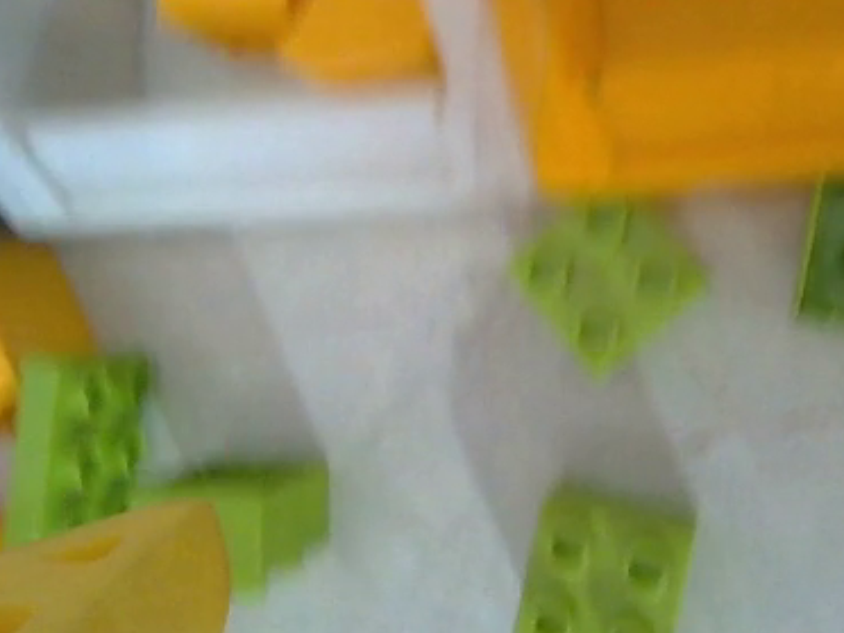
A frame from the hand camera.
jaw alignment to the white bin at (239, 150): left: 6.4 centimetres and up: 0.3 centimetres
sideways offset of the green strays at (606, 275) from fingertips: right: 1.1 centimetres
